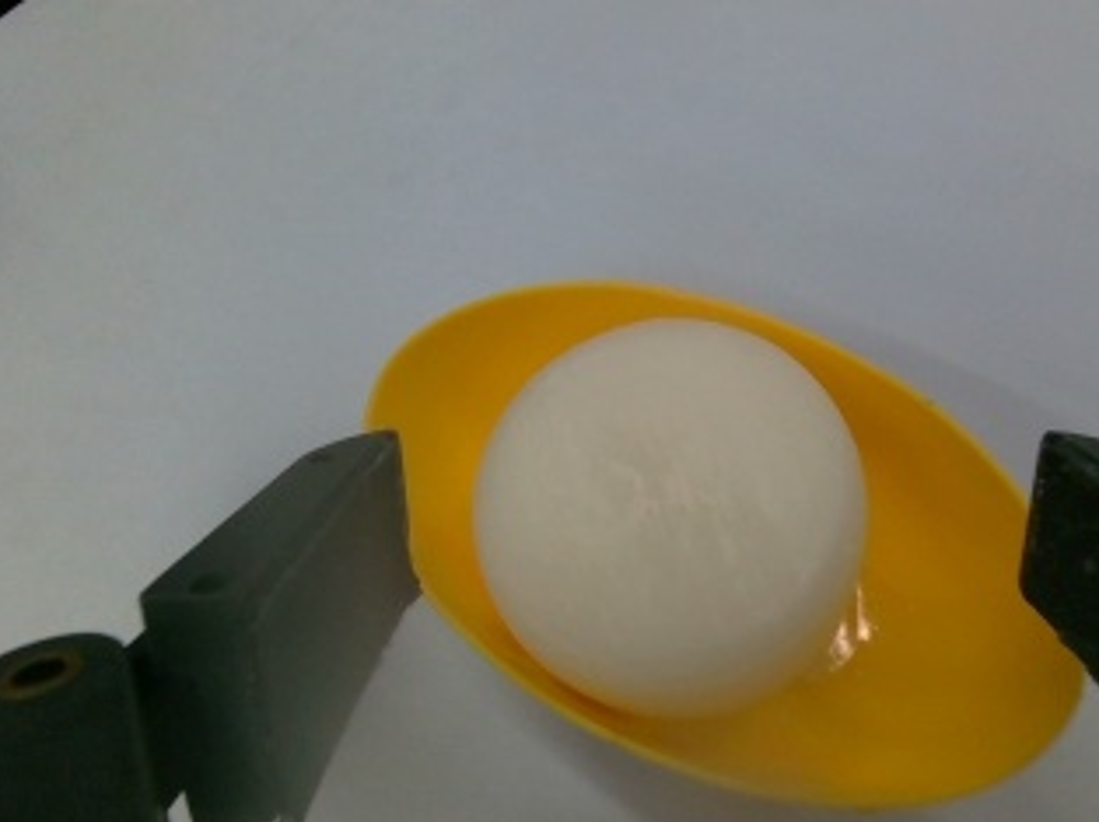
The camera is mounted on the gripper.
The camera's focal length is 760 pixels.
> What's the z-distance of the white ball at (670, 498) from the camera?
About 11.8 cm.
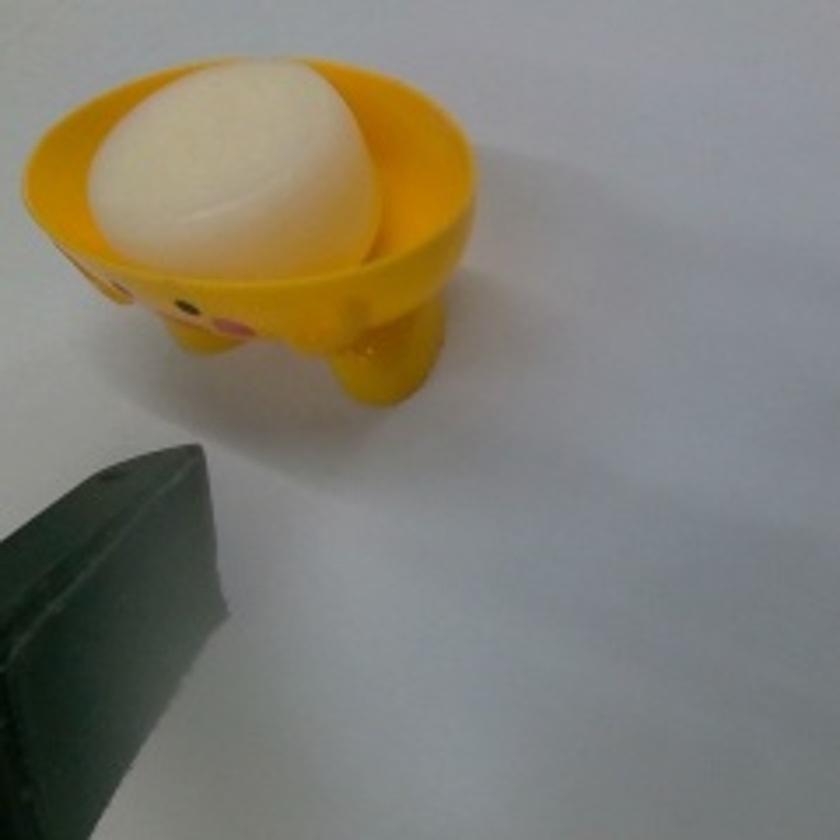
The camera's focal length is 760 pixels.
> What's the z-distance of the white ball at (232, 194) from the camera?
About 16.4 cm.
